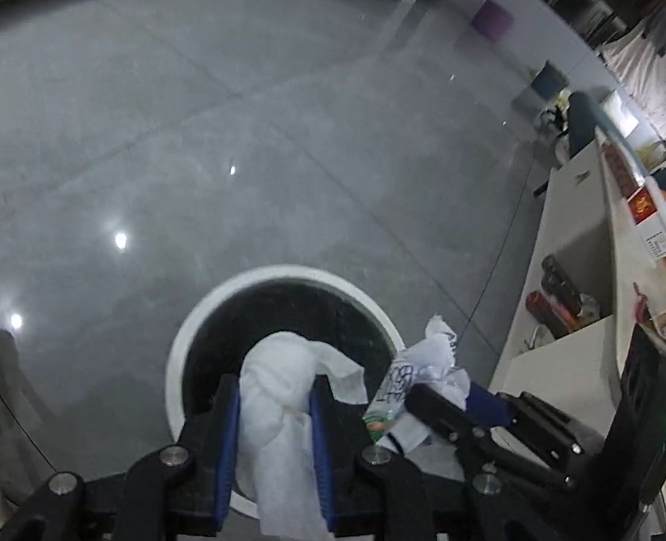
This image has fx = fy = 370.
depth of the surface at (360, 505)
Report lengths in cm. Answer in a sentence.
It's 6.5 centimetres away.
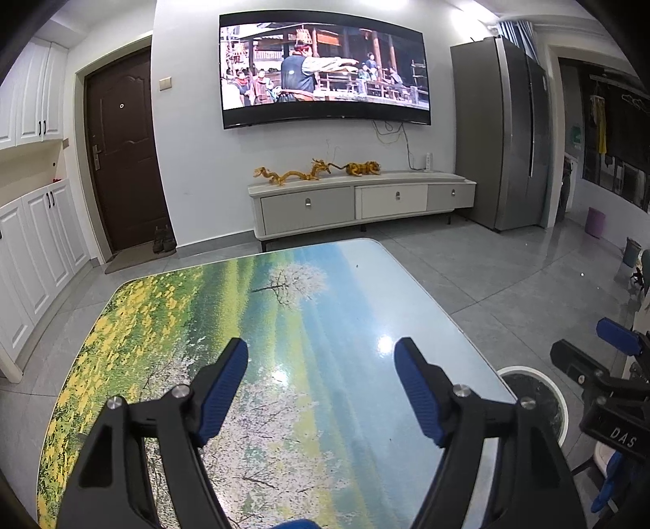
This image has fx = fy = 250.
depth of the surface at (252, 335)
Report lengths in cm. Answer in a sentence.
It's 30.1 centimetres away.
